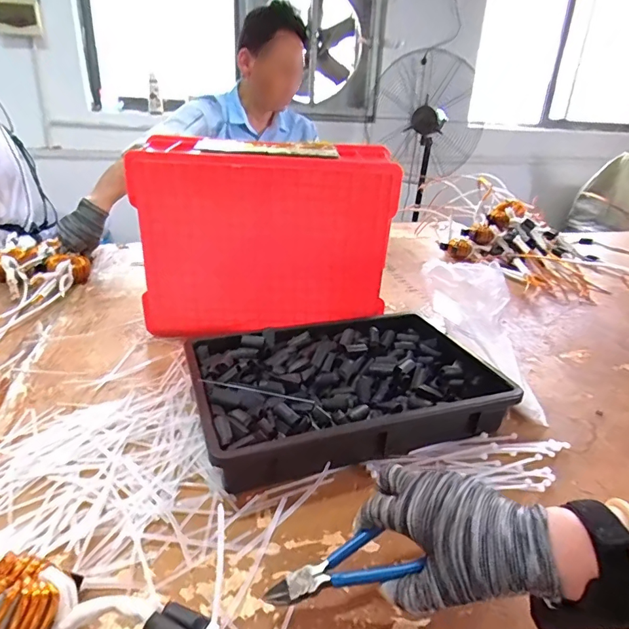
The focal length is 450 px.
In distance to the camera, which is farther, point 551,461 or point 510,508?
point 551,461

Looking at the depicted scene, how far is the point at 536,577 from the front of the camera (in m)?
0.290

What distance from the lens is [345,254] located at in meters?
0.697

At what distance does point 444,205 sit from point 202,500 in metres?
1.288

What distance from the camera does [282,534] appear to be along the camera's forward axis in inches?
16.48

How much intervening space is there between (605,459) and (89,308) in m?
0.829

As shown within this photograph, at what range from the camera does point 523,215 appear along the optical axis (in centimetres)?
113.4

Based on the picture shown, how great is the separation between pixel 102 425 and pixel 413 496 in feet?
1.229

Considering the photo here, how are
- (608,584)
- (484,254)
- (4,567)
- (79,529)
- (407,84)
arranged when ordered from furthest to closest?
(407,84) → (484,254) → (79,529) → (4,567) → (608,584)

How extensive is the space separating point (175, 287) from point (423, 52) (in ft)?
7.191

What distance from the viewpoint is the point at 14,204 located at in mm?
1274

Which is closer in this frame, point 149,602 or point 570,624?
point 149,602

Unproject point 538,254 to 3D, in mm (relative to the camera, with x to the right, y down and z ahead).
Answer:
(524, -140, 1062)

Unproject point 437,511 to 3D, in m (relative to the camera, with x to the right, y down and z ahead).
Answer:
(0.087, 0.139, 0.321)

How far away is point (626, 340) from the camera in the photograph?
31.65 inches

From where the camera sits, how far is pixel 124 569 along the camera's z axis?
37.7 cm

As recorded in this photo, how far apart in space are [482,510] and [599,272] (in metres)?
0.951

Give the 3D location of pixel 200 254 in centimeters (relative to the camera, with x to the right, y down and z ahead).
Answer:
(-17.4, -9.2, 69.5)

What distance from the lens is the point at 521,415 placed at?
58.6 cm

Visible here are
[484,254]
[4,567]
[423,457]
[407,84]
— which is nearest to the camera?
[4,567]

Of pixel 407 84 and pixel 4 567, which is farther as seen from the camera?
pixel 407 84

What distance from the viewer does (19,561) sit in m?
0.327

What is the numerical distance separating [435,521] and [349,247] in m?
0.450
